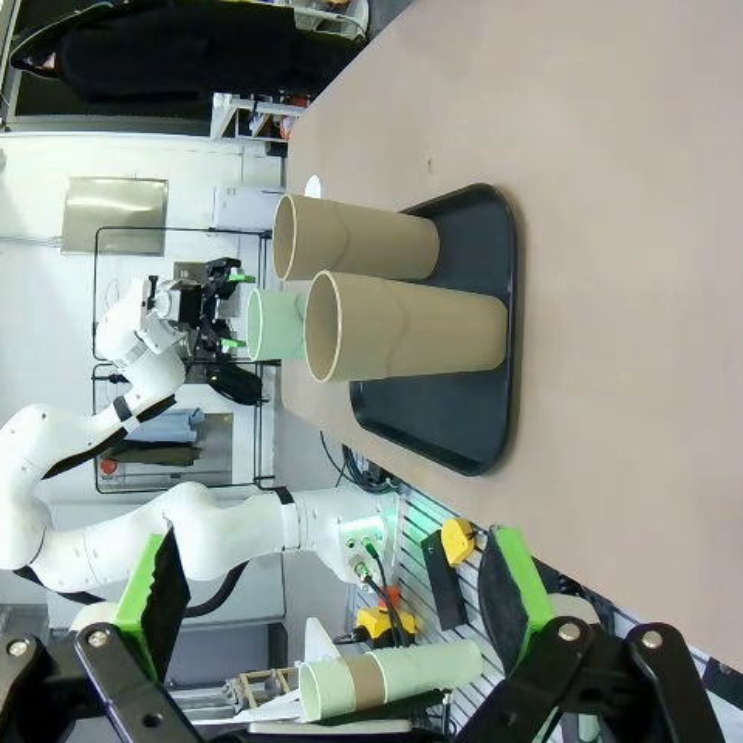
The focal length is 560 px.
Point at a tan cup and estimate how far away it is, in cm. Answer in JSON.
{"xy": [372, 328], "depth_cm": 39.8}
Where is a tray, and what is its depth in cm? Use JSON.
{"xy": [448, 418], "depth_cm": 54.9}
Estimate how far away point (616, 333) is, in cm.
34.4
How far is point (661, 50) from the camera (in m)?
0.27
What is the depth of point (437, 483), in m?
0.57
